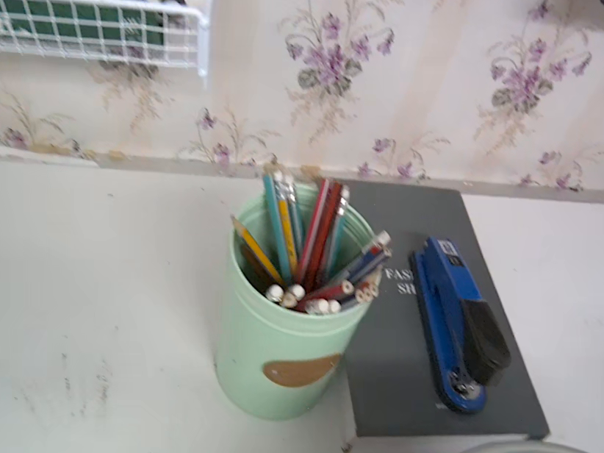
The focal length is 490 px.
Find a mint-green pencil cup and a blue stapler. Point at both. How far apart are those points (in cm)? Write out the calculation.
Mint-green pencil cup: pixel (279, 347), depth ≈ 32.6 cm
Blue stapler: pixel (470, 353), depth ≈ 38.4 cm
Gap across the image ≈ 15.0 cm
Depth gap = 38.4 − 32.6 = 5.8 cm
Straight-line distance = √(gap across the image² + depth gap²) = √(15.0² + 5.8²) = 16.1 cm
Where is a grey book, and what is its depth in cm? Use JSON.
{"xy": [397, 405], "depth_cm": 40.1}
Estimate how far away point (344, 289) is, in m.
0.293
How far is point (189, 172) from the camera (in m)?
0.582
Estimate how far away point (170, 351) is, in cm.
44.2
